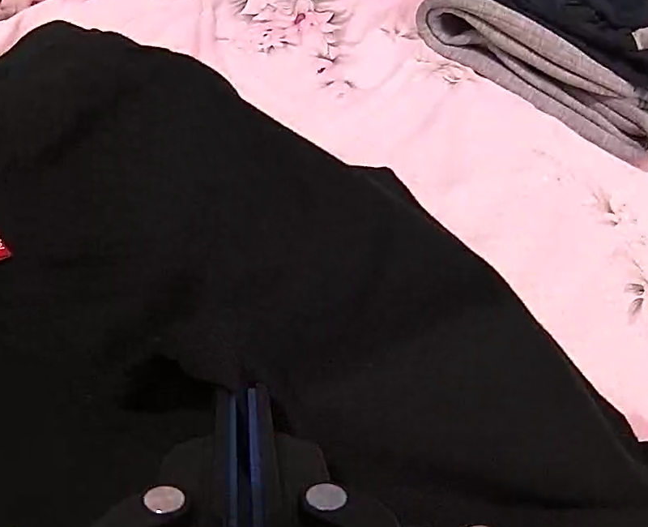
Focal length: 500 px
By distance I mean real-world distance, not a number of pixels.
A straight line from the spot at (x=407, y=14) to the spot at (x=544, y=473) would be 442 millimetres long.
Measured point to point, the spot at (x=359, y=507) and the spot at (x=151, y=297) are 132 millimetres apart.
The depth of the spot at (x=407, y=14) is 458 millimetres.
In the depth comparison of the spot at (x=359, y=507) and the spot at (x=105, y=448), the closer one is the spot at (x=359, y=507).
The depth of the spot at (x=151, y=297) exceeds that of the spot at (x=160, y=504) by 111 millimetres.
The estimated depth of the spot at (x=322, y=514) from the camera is 75 millimetres.
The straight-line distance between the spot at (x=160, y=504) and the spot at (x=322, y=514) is 27 millimetres.
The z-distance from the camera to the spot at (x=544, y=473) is 159 millimetres.
